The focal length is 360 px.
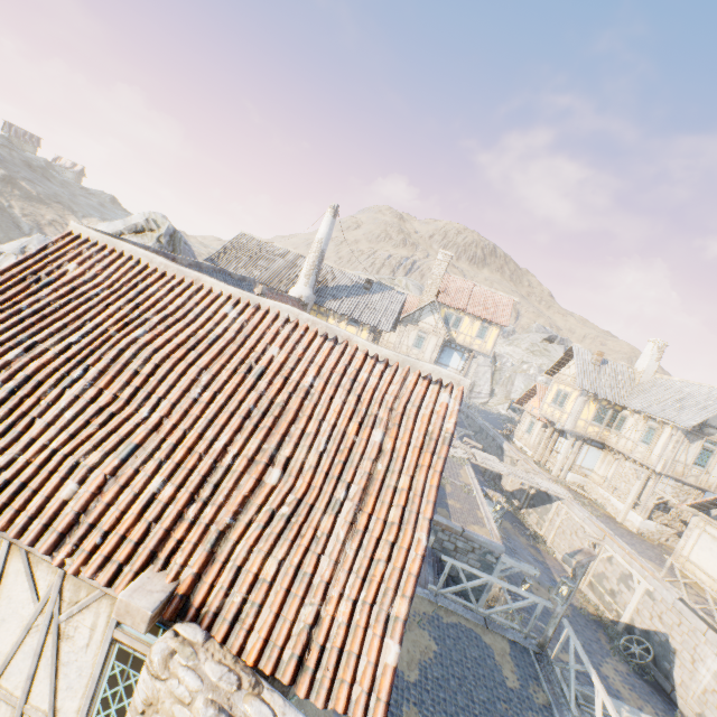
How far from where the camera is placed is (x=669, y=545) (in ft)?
72.3

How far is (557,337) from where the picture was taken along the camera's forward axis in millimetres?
73312

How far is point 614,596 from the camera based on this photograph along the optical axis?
17.9 m

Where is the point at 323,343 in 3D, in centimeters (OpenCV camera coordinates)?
(-59, -25, 598)

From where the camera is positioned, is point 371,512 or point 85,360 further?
point 85,360

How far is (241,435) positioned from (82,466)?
1828 mm

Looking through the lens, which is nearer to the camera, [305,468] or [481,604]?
[305,468]

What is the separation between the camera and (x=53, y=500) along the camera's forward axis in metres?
4.03

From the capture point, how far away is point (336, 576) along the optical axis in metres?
4.01

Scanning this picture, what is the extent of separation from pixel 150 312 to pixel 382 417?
4135 millimetres

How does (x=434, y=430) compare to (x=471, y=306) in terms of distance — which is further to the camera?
(x=471, y=306)

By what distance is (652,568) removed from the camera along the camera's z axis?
17.3m

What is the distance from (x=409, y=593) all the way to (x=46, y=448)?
4616mm

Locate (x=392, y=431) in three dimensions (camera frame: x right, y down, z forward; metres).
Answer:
(0.49, 1.06, 5.16)

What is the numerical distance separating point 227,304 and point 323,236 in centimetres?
1787

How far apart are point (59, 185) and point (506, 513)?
9322 centimetres

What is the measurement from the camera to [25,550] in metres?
3.82

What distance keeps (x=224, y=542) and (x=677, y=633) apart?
2047 cm

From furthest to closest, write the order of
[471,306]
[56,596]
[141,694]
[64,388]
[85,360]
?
[471,306] → [85,360] → [64,388] → [56,596] → [141,694]

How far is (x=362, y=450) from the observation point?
16.1 feet

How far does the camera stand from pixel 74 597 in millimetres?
3801

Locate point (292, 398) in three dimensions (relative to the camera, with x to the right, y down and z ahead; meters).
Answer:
(-0.97, 0.59, 5.29)

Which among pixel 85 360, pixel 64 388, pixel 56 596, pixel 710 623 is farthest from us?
pixel 710 623
